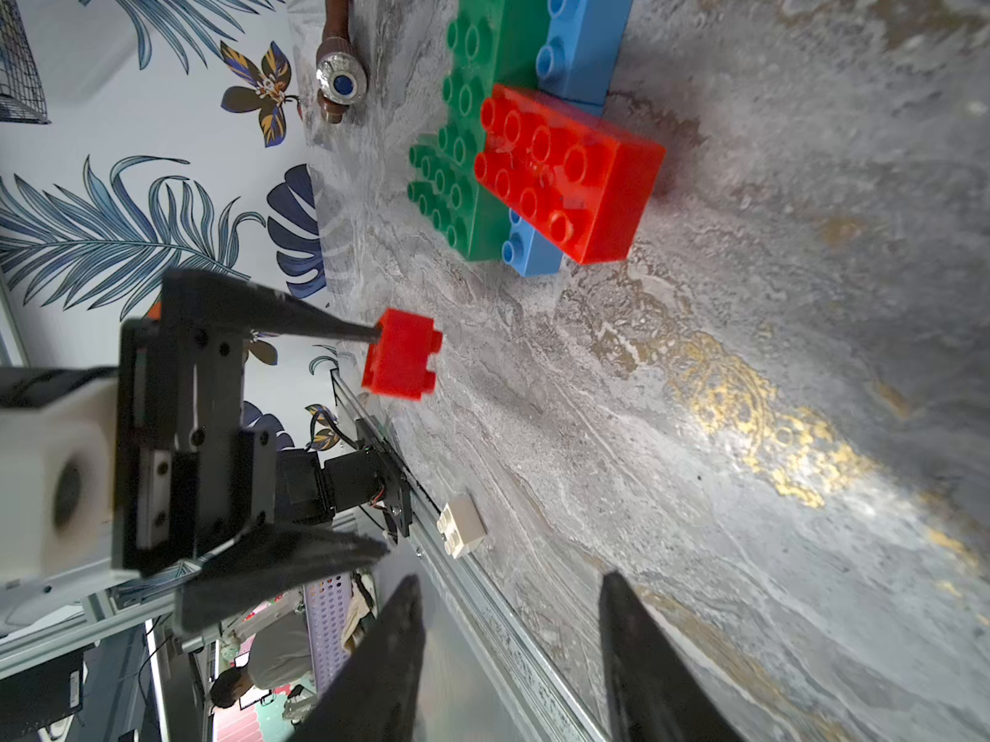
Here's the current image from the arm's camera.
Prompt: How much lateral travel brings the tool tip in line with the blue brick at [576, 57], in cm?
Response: The off-center distance of the blue brick at [576, 57] from the gripper centerline is 2 centimeters right.

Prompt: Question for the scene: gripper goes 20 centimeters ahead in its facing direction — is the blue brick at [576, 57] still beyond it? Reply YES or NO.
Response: NO

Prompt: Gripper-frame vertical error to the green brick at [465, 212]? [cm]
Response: In the gripper frame, the vertical correction needed to align with the green brick at [465, 212] is 6 centimeters up.

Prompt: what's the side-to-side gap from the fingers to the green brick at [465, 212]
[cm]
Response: I need to move sideways to line up with the green brick at [465, 212], and the move is 2 centimeters left.

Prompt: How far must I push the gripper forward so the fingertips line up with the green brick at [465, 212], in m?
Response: The approach-axis offset between the TCP and the green brick at [465, 212] is 0.12 meters.

